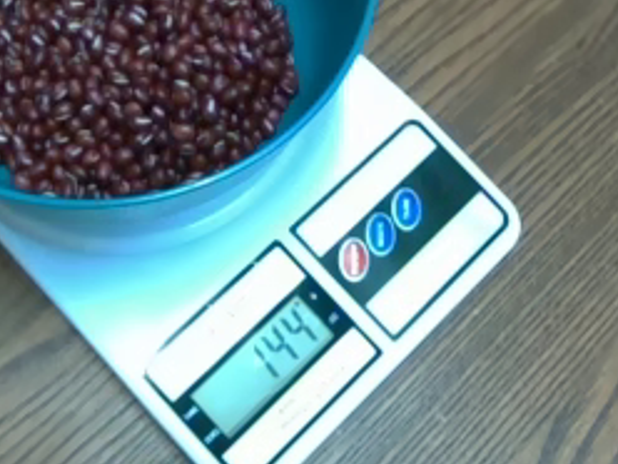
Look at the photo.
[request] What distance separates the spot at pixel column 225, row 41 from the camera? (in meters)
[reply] 0.278 m
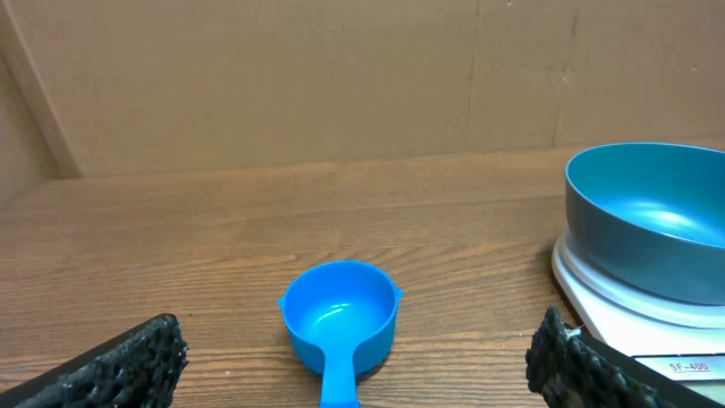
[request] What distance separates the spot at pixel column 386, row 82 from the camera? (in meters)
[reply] 0.561 m
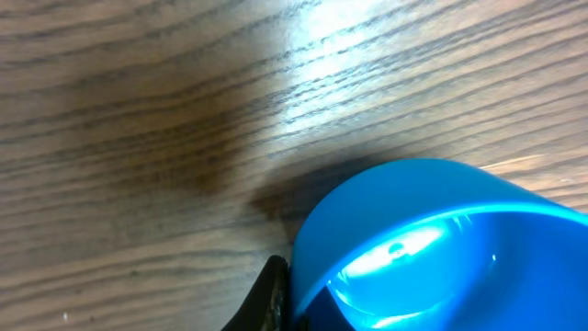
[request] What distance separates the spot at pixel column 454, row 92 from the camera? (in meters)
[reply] 0.111 m
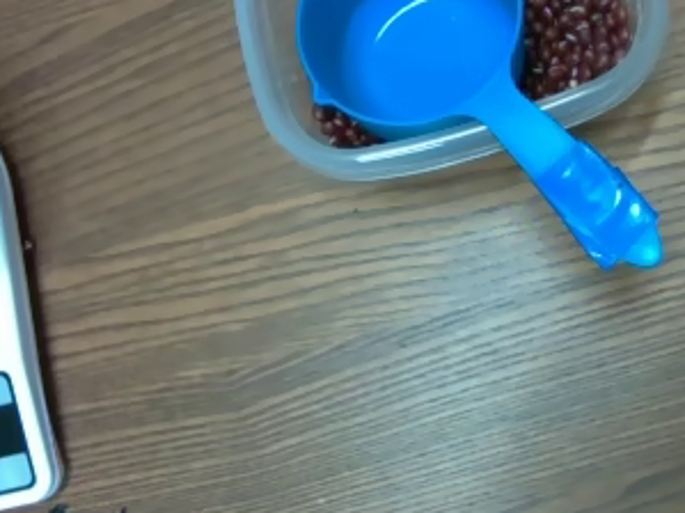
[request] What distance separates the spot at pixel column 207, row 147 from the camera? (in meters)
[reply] 0.383 m
